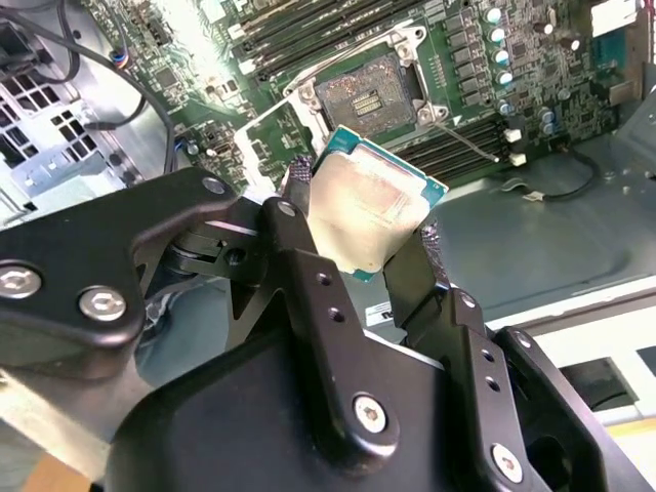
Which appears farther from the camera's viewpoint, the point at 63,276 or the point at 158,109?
the point at 158,109

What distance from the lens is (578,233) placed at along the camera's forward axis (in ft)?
0.790

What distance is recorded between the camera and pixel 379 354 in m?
0.086

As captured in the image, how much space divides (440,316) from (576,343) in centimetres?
13.6

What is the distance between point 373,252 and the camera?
0.155 m

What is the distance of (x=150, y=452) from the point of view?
50 mm

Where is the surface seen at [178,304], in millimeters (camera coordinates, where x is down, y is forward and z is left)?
(55, 368, 133)

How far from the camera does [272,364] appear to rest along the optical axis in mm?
70

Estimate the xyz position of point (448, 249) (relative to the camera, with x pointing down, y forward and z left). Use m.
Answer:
(0.004, 0.277, -0.083)

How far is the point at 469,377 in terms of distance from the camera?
3.30 inches

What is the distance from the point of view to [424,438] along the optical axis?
0.236 feet

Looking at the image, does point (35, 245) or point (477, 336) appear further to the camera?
point (477, 336)

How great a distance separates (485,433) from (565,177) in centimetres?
26.2

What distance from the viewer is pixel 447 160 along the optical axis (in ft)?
1.015

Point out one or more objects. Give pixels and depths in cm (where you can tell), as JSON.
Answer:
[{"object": "cpu", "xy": [370, 204], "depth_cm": 14.2}, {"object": "thin wire locking lever", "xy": [472, 146]}]

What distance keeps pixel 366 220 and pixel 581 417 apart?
8.5 cm

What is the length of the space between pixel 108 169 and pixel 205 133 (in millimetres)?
82

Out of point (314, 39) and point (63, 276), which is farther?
point (314, 39)
